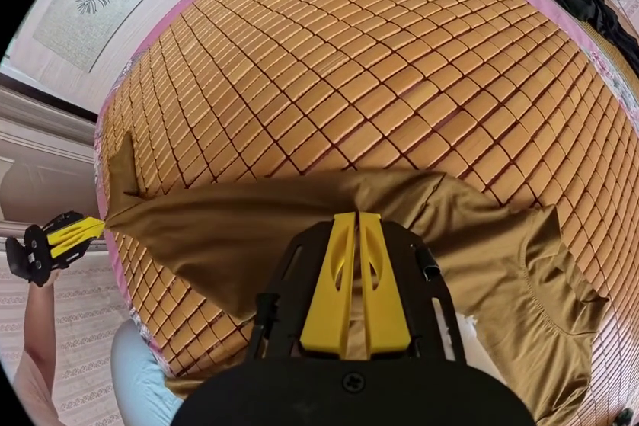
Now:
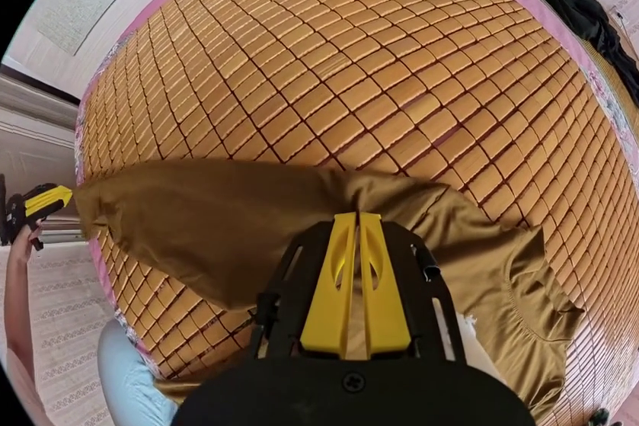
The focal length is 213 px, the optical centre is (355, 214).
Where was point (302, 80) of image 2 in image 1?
[304, 79]
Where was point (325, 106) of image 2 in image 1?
[326, 100]
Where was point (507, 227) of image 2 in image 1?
[517, 209]
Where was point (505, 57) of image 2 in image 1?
[502, 42]
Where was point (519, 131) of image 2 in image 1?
[522, 111]
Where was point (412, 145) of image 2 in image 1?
[412, 130]
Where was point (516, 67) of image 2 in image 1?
[514, 50]
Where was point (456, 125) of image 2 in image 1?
[456, 108]
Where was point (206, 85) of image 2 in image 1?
[216, 92]
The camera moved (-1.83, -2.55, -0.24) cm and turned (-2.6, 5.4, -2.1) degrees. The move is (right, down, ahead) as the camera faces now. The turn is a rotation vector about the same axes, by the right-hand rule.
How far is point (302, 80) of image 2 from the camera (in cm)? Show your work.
Same point in image 1: (304, 79)
Lens distortion: too large to triangulate
Estimated depth ≈ 24.4 cm
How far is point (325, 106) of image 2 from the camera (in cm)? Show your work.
Same point in image 1: (326, 100)
Lens distortion: too large to triangulate
Estimated depth ≈ 24.2 cm
